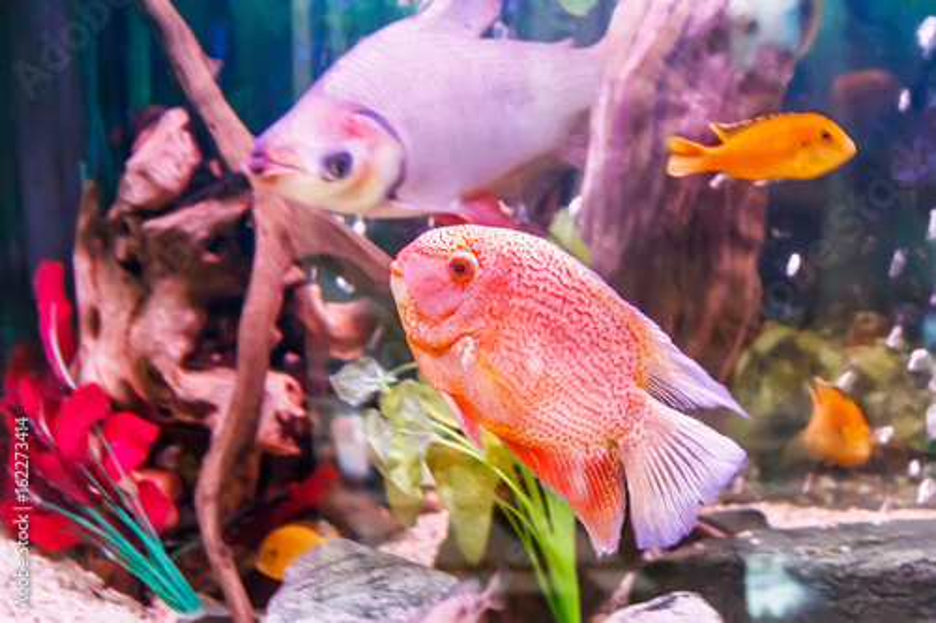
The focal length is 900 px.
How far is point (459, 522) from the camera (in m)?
0.456
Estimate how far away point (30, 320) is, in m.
0.476
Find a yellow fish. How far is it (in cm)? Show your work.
Pixel: (766, 150)
Edges: (671, 158), (852, 143)
Apparent size = sqrt((852 - 671)^2 + (158 - 143)^2) = 182 px
Physical size: about 8.8 cm
Depth = focal length * physical size / apparent size = 900 * 8.8 / 182 = 43.5 cm
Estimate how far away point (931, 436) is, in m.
0.475
